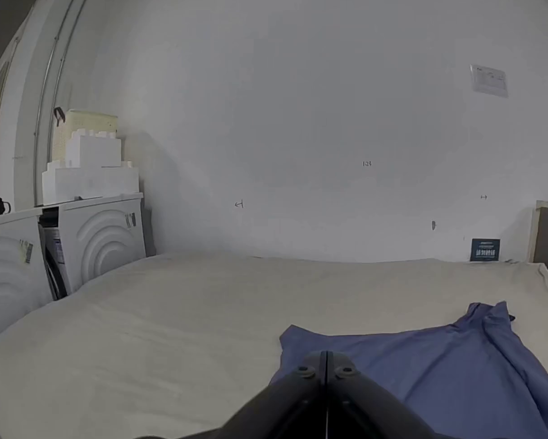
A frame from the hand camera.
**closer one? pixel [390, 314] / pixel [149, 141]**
Pixel [390, 314].

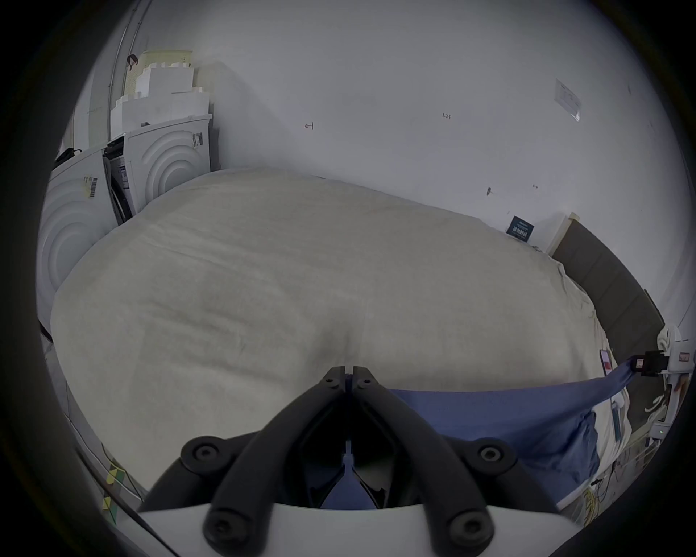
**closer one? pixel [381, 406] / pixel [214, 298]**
Pixel [381, 406].

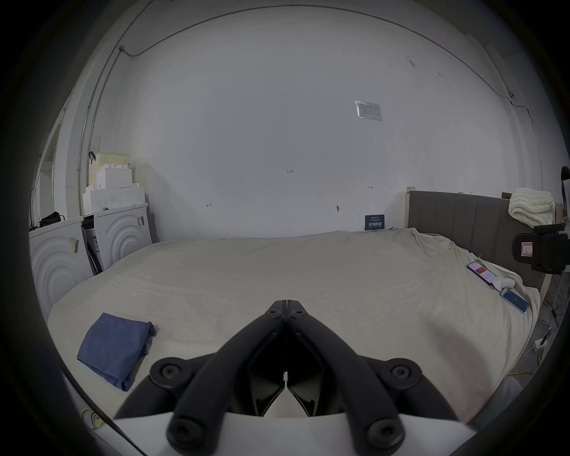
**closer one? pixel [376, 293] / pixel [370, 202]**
Pixel [376, 293].

